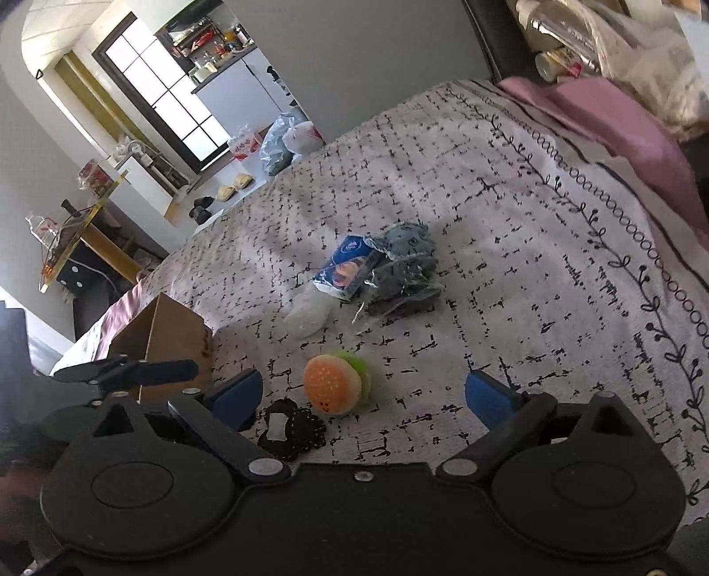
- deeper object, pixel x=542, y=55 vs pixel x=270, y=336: pixel x=542, y=55
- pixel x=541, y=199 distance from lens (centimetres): 28.8
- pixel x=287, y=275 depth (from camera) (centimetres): 41.6
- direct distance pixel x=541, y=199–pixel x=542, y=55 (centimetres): 41.6
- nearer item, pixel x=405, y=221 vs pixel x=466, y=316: pixel x=466, y=316
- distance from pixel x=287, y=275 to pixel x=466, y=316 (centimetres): 23.9
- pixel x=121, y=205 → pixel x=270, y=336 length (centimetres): 176.5
